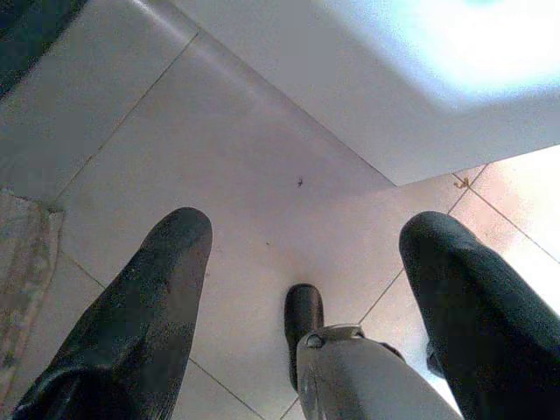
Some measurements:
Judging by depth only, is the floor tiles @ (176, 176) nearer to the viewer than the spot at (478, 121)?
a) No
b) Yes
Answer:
a
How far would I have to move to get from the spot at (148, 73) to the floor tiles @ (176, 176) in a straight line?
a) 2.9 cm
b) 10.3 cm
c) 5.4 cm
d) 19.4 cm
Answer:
d
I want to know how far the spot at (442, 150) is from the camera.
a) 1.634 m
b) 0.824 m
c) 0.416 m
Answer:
c
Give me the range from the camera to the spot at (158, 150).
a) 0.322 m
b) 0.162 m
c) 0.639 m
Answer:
c
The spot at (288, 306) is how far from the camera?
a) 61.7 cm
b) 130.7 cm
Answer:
a
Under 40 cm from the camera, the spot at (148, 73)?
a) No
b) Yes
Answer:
a
